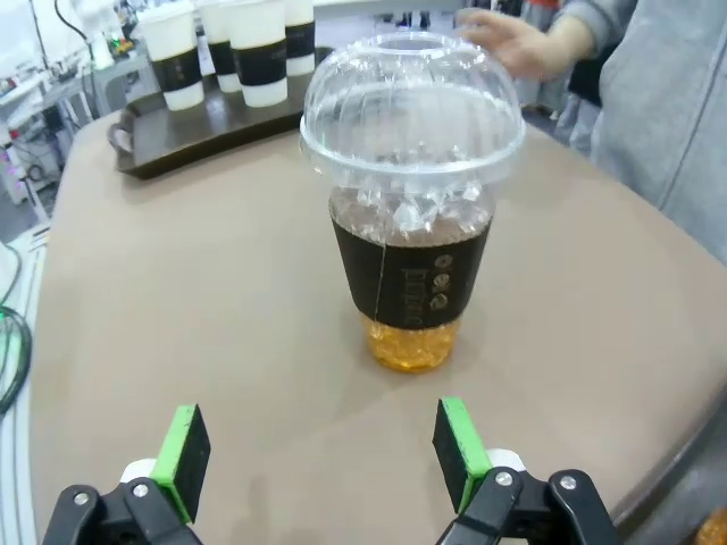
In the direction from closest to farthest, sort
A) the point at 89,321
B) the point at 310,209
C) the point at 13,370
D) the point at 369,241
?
the point at 369,241 → the point at 89,321 → the point at 310,209 → the point at 13,370

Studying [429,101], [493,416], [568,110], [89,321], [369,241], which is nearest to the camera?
[429,101]

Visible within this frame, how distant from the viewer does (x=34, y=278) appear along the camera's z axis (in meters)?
0.537

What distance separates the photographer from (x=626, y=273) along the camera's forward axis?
0.292m

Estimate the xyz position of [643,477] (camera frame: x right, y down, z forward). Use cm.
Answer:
(16.2, 11.3, 18.0)

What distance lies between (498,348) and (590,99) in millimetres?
2002

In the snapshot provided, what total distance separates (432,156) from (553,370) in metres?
0.174

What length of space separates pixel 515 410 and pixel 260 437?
0.147 m

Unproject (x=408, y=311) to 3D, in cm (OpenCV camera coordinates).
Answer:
(2.1, 1.3, 19.1)

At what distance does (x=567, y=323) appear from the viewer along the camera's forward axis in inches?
10.35

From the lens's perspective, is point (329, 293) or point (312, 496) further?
point (329, 293)

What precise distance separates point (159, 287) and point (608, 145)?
0.506m

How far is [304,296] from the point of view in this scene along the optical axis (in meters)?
0.292

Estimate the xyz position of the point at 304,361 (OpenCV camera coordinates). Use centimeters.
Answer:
(-3.7, 4.9, 25.4)

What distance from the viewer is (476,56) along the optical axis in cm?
13.5

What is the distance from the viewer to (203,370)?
0.250 meters

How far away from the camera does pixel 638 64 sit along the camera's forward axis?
1.086 feet

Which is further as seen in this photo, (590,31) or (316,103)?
(590,31)

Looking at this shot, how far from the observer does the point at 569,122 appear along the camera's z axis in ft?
6.527

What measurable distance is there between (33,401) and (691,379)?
47.9 centimetres

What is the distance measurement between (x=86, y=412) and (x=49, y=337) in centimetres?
9.7

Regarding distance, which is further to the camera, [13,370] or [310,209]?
[13,370]

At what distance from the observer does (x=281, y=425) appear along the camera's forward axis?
0.223 m
